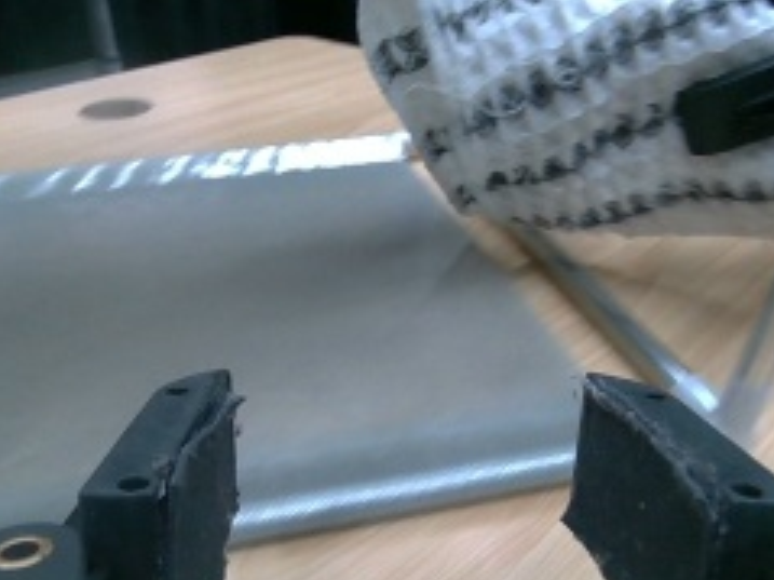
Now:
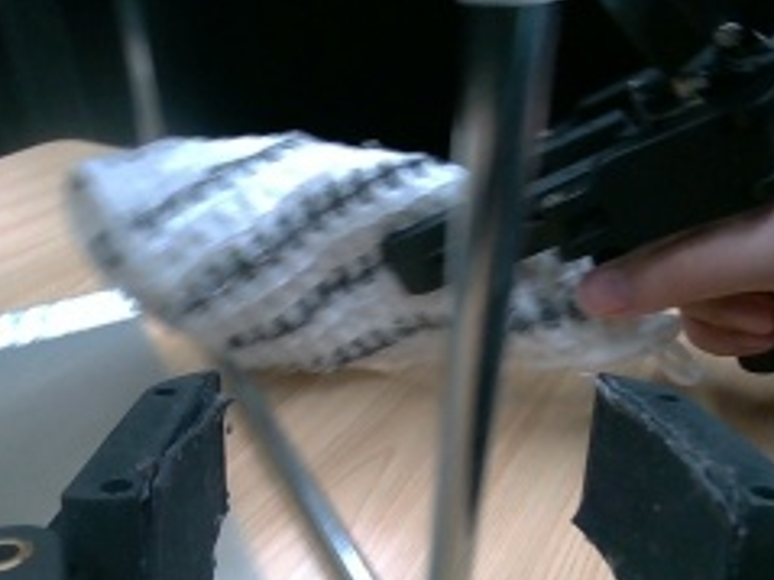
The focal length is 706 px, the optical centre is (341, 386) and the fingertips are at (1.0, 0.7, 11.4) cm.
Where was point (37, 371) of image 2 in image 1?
[319, 192]
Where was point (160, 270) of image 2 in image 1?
[462, 77]
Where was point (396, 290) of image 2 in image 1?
[678, 148]
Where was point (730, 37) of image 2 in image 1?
out of view
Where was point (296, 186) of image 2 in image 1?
[617, 7]
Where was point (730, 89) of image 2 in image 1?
out of view
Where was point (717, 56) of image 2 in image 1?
out of view
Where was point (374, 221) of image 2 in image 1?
[686, 61]
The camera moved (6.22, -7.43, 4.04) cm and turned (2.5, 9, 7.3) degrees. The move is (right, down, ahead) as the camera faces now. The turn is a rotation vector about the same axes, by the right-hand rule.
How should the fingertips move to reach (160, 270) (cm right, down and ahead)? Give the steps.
In image 1: (462, 77)
Lens distortion: small
With the camera's turn undone = (462, 77) rotated by (-2.5, -9, -7.3) degrees = (312, 110)
Parallax in y = 110 - 270 = -160 px
Pixels from centre = 110 - 386 = -276 px
Depth = (focal length * move down - pixels from centre * move ahead) / parallax = (706 * (-7.43) - (-276) * 4.04) / (-160) = (-5245.58 - (-1115.04)) / (-160) = -4130.54 / (-160) = 25.8 cm
Right of the camera = (x - centre x) * depth / focal length = (160 - 341) * 25.8 / 706 = -6.6 cm
Down from the camera = (y - centre y) * depth / focal length = (270 - 386) * 25.8 / 706 = -4.2 cm
Offset = (right, down, depth) - fingertips = (-6.6, -4.2, 25.8) - (1.0, 0.7, 11.4) = (-7.6, -4.9, 14.4) cm
Between the fingers? no
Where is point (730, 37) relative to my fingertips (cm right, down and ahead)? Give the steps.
In image 1: out of view, so can't triangulate
Depth ~ 18.5 cm
Right of the camera ~ 10.3 cm
Down from the camera ~ -9.3 cm
Offset = (right, down, depth) - fingertips = (10.3, -9.3, 18.5) - (1.0, 0.7, 11.4) = (9.3, -10.0, 7.1) cm
Between the fingers? no
